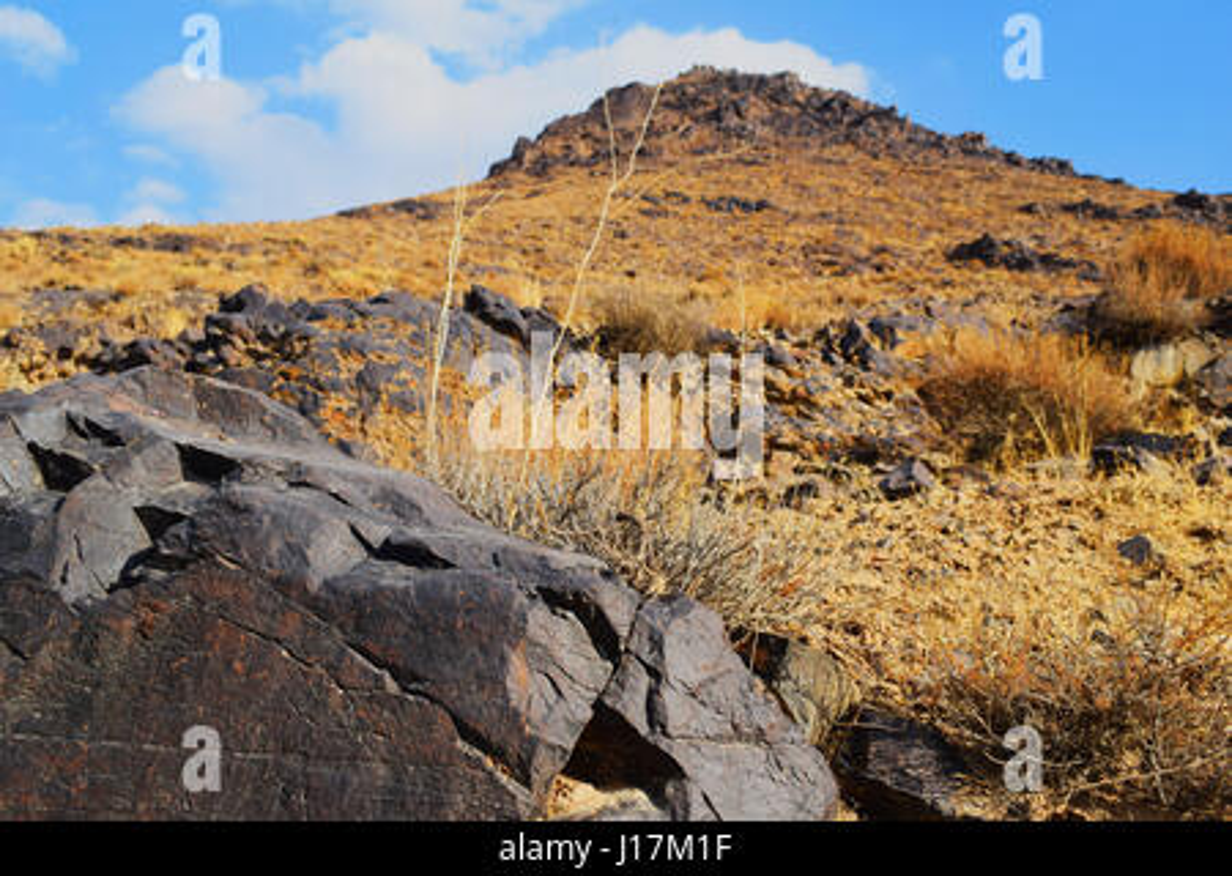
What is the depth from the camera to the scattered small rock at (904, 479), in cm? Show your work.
Opposite edges: (879, 483), (936, 476)
True size parallel to the image plane ≈ 36.0 cm
Size in pixels = √((936 - 879)² + (483 - 476)²) = 57 px
Focal length ≈ 820 px
Depth = focal length × true size / size in pixels = 820 × 36.0 / 57 = 517.9 cm
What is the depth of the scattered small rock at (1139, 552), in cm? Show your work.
Opposite edges: (1117, 552), (1161, 552)
True size parallel to the image plane ≈ 21.5 cm
Size in pixels = 1161 - 1117 = 44 px
Depth = focal length × true size / size in pixels = 820 × 21.5 / 44 = 400.7 cm
